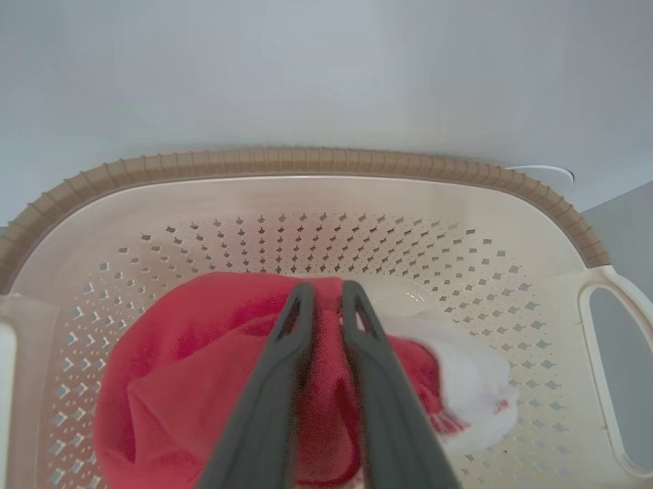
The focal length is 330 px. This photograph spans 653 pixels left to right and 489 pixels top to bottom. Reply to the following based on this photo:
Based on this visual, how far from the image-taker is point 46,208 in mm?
171

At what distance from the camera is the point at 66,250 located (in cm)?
18.4

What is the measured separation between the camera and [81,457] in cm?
16.8

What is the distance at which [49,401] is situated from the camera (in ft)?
0.540

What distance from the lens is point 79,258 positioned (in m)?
0.192

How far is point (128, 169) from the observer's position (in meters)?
0.181

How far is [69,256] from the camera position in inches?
7.35

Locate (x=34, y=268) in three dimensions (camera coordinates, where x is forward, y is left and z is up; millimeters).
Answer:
(168, 152, -12)

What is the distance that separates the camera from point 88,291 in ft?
0.658

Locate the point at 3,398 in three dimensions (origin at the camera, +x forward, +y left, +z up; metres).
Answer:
(0.141, 0.147, -0.070)

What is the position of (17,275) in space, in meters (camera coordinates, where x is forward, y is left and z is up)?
(0.157, 0.151, -0.015)

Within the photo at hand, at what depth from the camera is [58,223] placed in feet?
0.581
